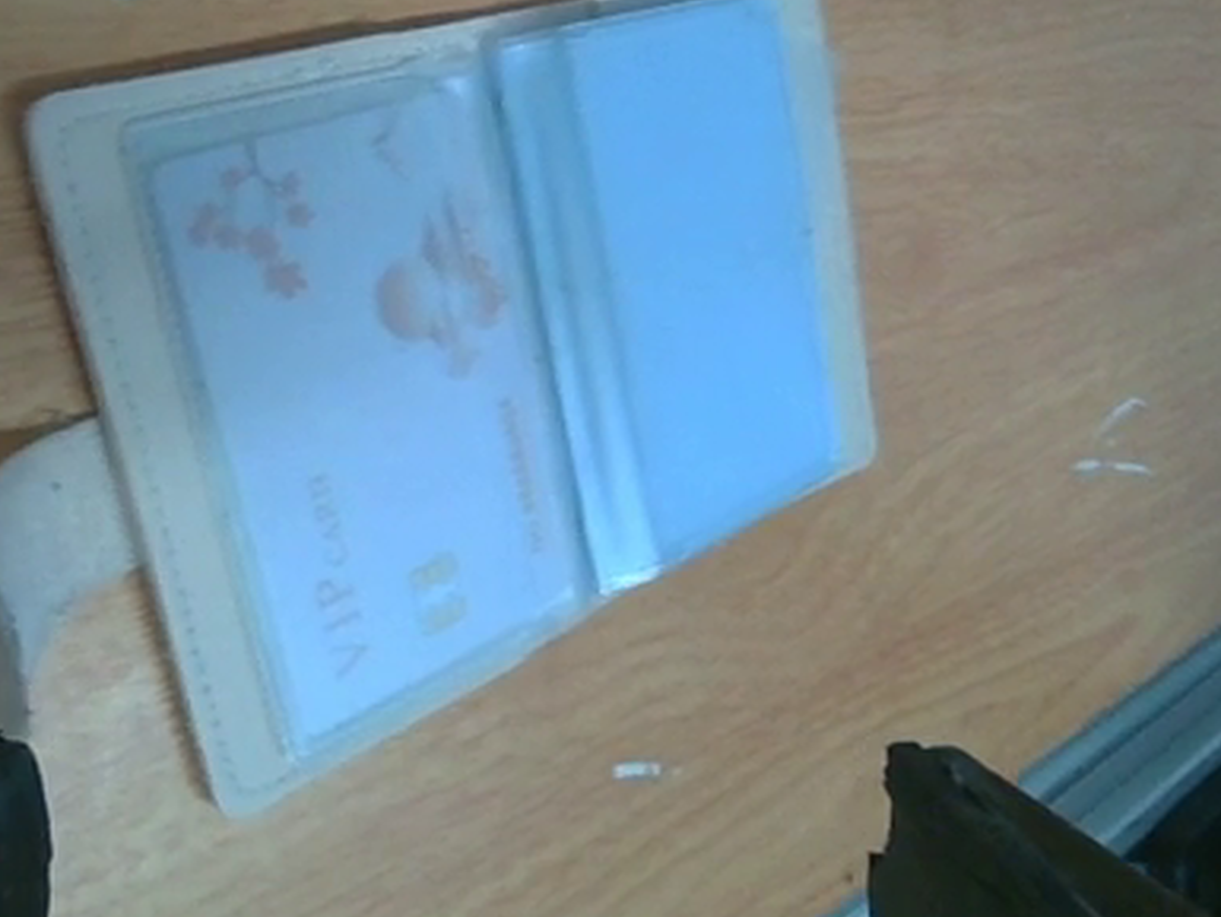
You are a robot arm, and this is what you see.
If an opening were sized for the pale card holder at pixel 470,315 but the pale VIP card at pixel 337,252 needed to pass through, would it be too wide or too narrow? too wide
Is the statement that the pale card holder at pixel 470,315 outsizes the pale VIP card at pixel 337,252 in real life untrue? no
